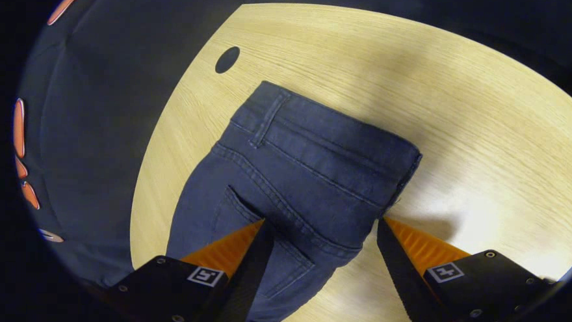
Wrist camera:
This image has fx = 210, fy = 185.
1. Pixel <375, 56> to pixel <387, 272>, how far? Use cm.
around 23 centimetres
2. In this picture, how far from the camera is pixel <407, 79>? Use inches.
around 6 inches
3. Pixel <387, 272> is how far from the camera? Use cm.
around 14 centimetres
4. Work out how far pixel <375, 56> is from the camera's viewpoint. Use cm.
around 17 centimetres
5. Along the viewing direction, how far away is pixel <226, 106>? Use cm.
around 27 centimetres
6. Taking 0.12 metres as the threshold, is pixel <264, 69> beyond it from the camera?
yes
